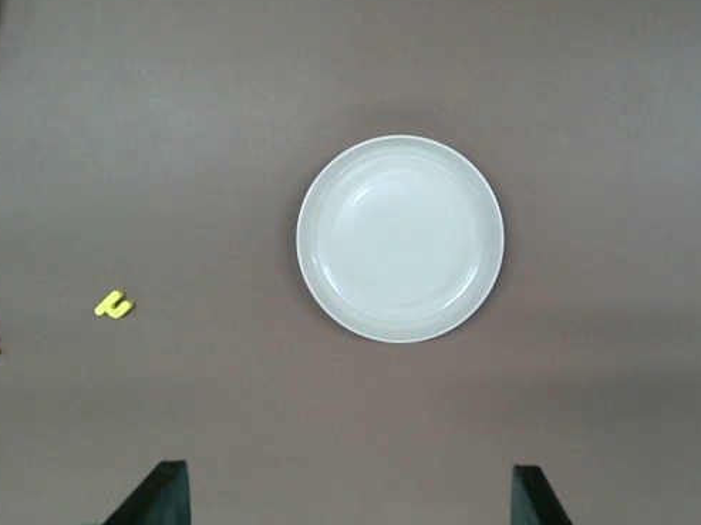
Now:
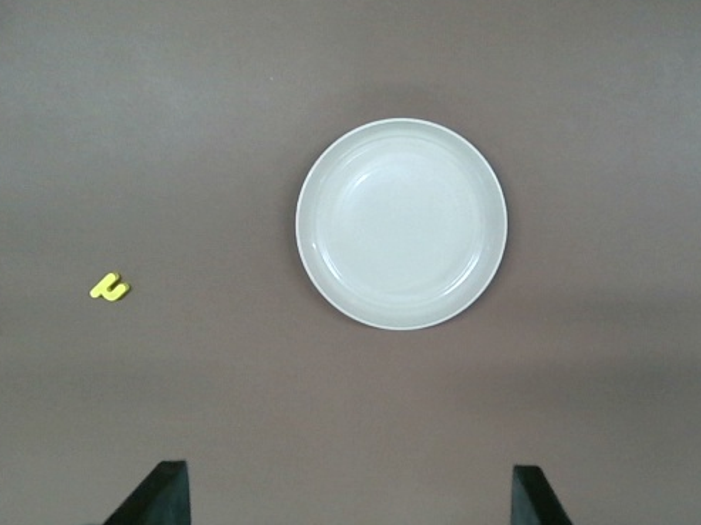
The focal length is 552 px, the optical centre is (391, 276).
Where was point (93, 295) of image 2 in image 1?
[97, 312]
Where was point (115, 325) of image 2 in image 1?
[120, 341]
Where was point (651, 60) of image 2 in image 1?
[641, 75]
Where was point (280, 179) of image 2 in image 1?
[281, 197]
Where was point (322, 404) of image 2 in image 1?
[324, 417]
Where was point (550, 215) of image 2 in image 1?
[546, 227]
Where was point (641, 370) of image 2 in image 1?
[640, 379]
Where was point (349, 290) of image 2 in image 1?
[349, 304]
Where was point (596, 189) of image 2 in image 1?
[590, 202]
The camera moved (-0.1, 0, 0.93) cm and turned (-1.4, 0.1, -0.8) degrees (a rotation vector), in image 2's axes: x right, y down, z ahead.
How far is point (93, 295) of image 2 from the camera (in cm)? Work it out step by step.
Match in image 1: (97, 312)
Lens distortion: small
Corrected for the turn = (97, 312) rotated by (1.4, -0.1, 0.8) degrees = (96, 294)
Parallax in x = 96 - 93 = 3 px, too small to triangulate
Depth ≈ 55.4 cm
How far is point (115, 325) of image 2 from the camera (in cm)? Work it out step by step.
Match in image 1: (120, 341)
Lens distortion: small
Corrected for the turn = (120, 341) rotated by (1.4, -0.1, 0.8) degrees = (119, 324)
Parallax in x = 119 - 115 = 4 px, too small to triangulate
Depth ≈ 56.4 cm
